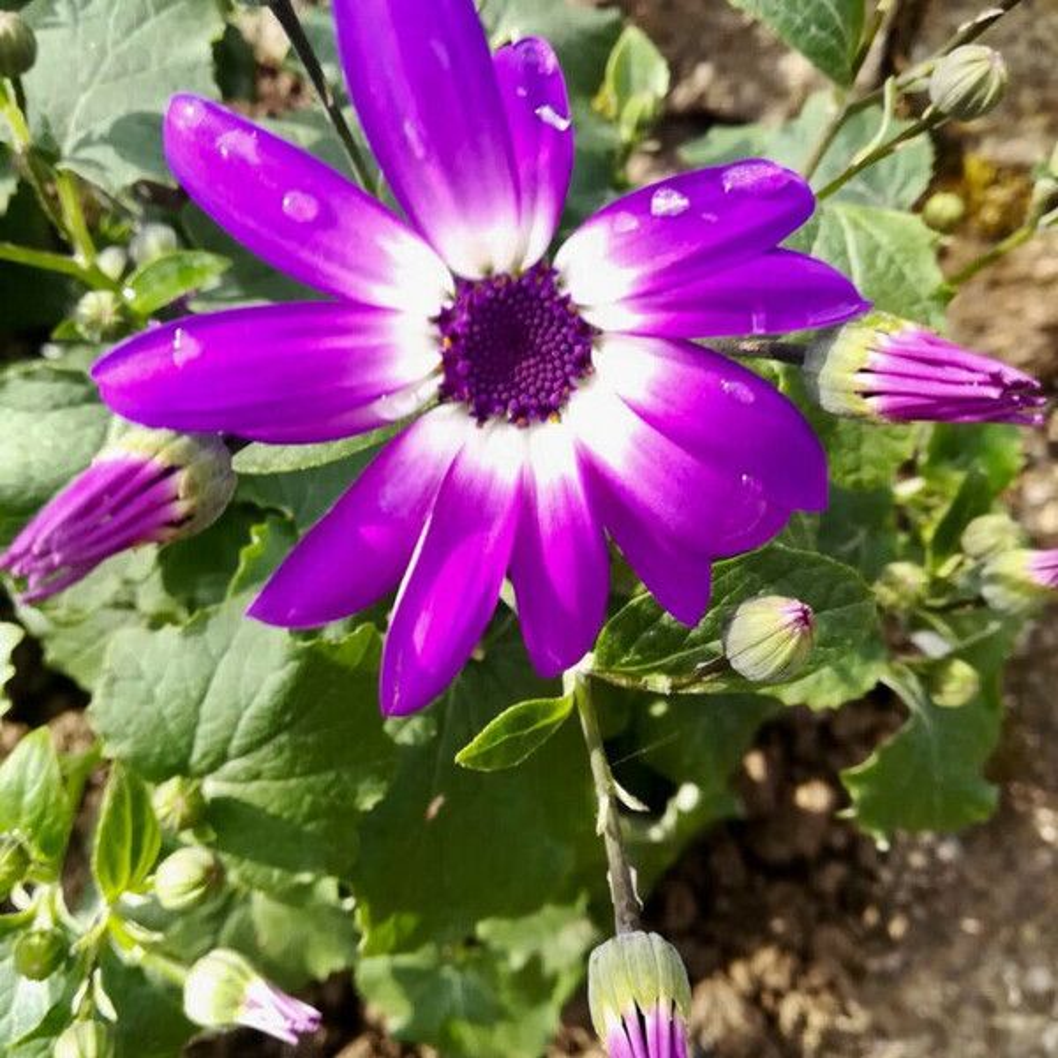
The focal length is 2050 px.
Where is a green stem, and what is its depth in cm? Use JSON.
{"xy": [607, 812], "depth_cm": 17.8}
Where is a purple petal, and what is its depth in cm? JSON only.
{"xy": [272, 371], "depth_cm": 16.2}
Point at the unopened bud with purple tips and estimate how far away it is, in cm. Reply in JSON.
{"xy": [916, 378], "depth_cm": 16.2}
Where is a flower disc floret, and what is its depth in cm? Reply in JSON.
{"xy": [514, 346], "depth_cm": 18.0}
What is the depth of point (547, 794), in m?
0.23
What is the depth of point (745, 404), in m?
0.17
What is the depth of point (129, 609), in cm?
24.4
